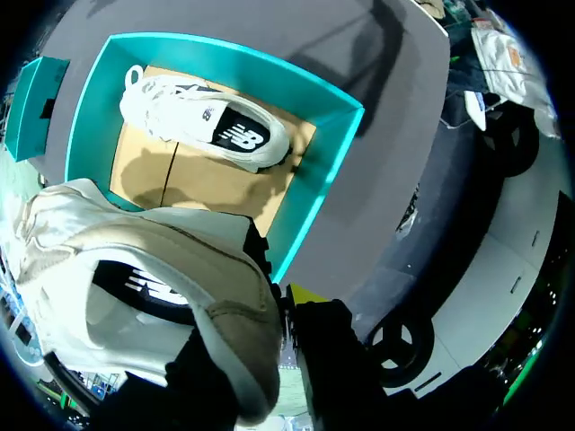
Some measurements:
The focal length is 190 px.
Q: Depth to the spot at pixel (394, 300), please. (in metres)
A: 1.709 m
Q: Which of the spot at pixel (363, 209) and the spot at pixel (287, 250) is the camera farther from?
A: the spot at pixel (363, 209)
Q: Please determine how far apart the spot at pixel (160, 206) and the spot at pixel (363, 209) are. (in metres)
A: 0.404 m
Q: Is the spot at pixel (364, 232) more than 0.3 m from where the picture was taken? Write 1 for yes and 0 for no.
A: 1
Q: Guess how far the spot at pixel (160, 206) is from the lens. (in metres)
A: 0.308 m
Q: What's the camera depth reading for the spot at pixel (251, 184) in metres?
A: 0.319 m
